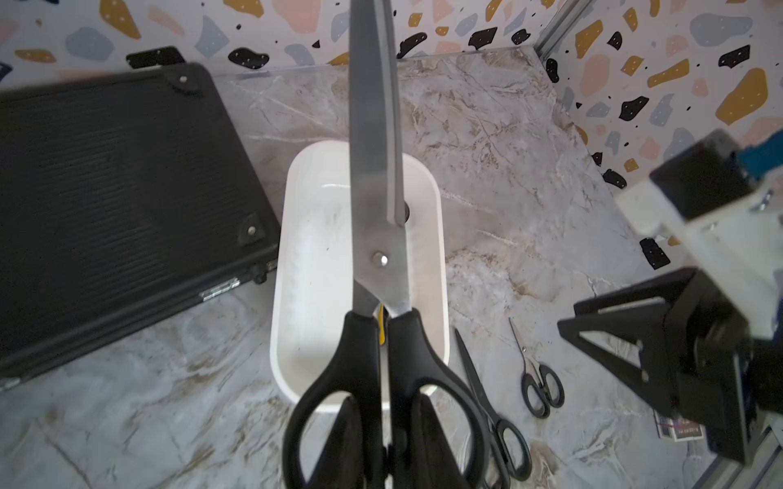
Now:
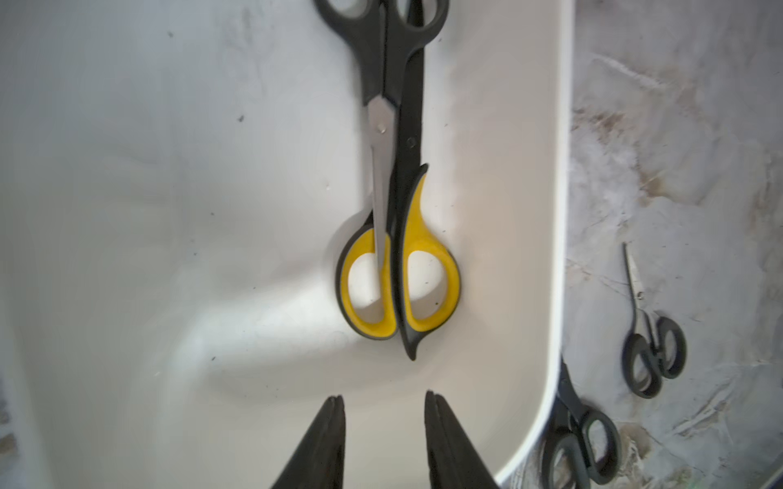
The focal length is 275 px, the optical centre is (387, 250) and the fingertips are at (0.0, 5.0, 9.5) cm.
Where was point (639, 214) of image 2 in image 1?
[515, 303]
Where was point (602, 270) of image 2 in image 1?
[499, 332]
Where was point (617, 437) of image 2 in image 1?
[525, 445]
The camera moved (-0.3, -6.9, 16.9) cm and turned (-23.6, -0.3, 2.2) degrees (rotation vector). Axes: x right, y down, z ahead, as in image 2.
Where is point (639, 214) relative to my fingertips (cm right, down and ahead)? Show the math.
Same point in image 1: (515, 303)
Lens distortion: small
With the camera's turn undone = (515, 303) rotated by (23.6, 0.3, -2.2) degrees = (518, 183)
Parallax in x = 518 - 639 = -121 px
Pixels from centre = 518 - 387 = 131 px
Depth = (focal length * move right - pixels from centre * move ahead) / parallax = (275 * (-0.3) - 131 * 16.9) / (-121) = (-82.5 - 2213.9) / (-121) = -2296.4 / (-121) = 19.0 cm
Right of the camera = (x - centre x) * depth / focal length = (639 - 387) * 19.0 / 275 = 17.4 cm
Down from the camera = (y - centre y) * depth / focal length = (214 - 250) * 19.0 / 275 = -2.5 cm
Offset = (right, down, depth) - fingertips = (17.4, -2.5, 19.0) - (0.0, 5.0, 9.5) = (17.4, -7.5, 9.5) cm
Would closing now pinch that exact spot? no
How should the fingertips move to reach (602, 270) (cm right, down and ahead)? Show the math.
Same point in image 1: (499, 332)
Lens distortion: small
With the camera's turn undone = (499, 332) rotated by (23.6, 0.3, -2.2) degrees = (498, 212)
Parallax in x = 498 - 602 = -104 px
Pixels from centre = 498 - 387 = 111 px
Depth = (focal length * move right - pixels from centre * move ahead) / parallax = (275 * (-0.3) - 111 * 16.9) / (-104) = (-82.5 - 1875.9) / (-104) = -1958.4 / (-104) = 18.8 cm
Right of the camera = (x - centre x) * depth / focal length = (602 - 387) * 18.8 / 275 = 14.7 cm
Down from the camera = (y - centre y) * depth / focal length = (270 - 250) * 18.8 / 275 = 1.4 cm
Offset = (right, down, depth) - fingertips = (14.7, 1.4, 18.8) - (0.0, 5.0, 9.5) = (14.7, -3.6, 9.3) cm
Would closing now pinch that exact spot? no
